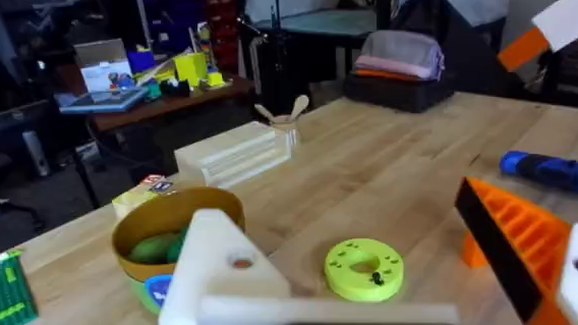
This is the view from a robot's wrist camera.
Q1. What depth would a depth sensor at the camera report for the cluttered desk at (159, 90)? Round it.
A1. 6ft

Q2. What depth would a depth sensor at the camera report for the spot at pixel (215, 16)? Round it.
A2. 12ft

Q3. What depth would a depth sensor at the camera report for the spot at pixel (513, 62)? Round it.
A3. 1ft

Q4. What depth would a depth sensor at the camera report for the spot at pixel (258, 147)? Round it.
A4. 2ft

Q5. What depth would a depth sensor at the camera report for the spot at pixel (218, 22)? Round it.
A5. 12ft

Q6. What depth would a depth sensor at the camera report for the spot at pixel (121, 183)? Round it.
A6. 8ft

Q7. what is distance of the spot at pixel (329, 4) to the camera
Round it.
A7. 10ft

